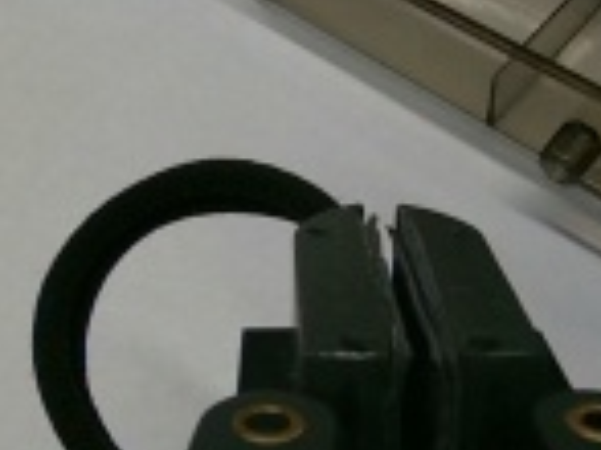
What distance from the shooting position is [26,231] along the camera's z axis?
0.674 feet

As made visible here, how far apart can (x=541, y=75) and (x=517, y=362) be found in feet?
0.389

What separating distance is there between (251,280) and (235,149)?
3.7 cm

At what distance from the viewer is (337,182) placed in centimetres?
20.6

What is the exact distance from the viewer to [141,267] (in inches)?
7.76

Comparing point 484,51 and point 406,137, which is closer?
point 484,51

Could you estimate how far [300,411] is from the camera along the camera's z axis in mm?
72

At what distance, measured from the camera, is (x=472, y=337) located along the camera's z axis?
77 millimetres

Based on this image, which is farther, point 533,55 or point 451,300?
point 533,55

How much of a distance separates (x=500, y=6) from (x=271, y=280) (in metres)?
0.098

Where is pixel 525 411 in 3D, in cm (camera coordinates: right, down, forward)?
(1.9, 1.6, 7.4)

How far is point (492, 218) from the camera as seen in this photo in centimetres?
19.7

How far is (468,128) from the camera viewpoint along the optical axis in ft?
0.694

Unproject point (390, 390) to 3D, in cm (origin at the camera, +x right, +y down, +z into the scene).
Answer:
(0.8, 1.4, 7.7)

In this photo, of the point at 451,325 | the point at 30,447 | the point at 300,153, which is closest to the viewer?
the point at 451,325

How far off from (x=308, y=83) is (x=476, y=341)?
15.4 centimetres

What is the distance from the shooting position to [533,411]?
2.80 inches

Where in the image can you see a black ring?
[104,325]
